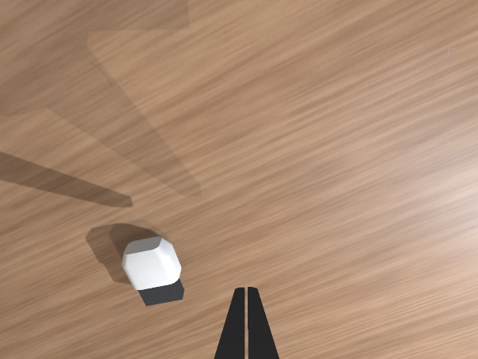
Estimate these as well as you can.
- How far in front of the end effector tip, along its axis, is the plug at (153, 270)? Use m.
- 0.020 m
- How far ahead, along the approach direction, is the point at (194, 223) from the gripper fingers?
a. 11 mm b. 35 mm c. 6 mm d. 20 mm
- b. 35 mm
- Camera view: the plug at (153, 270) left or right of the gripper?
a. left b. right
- a. left
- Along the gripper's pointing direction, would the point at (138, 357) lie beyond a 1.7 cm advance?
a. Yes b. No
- a. Yes
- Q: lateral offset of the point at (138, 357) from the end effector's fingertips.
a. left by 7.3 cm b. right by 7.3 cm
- a. left by 7.3 cm
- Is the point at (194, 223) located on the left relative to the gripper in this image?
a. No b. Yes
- b. Yes
